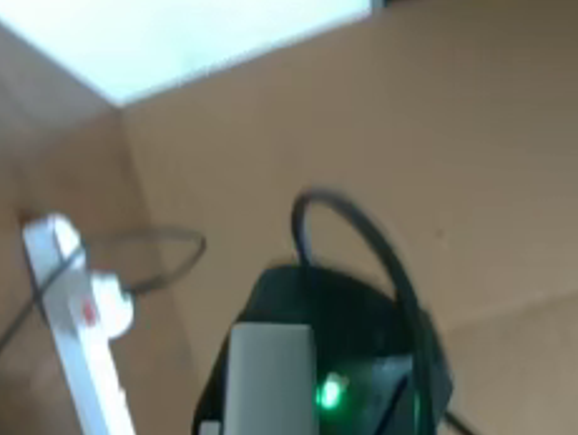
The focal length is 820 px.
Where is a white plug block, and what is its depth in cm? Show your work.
Position in the image: (84, 300)
Edges: (56, 348), (130, 324)
Size in pixels = √((130 - 56)² + (348 - 324)²) = 78 px
Real size ≈ 6.3 cm
Depth = focal length × real size / size in pixels = 820 × 6.3 / 78 = 66.2 cm
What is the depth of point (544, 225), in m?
0.99
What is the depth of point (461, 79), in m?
1.00
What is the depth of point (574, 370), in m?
1.00
